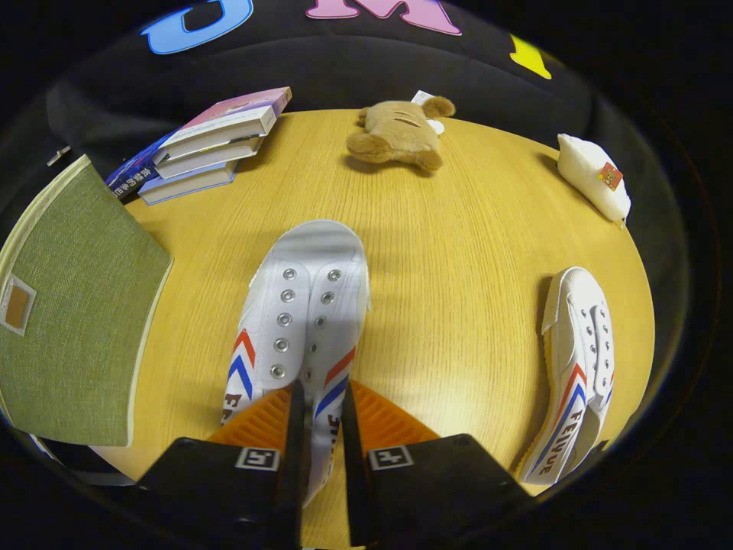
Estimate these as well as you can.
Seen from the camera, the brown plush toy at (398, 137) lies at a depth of 26.1 centimetres.
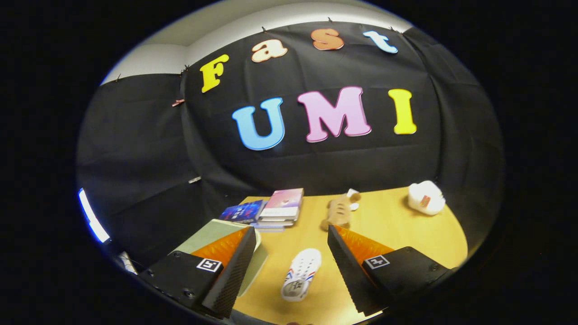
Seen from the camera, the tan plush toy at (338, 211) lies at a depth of 55.3 centimetres.
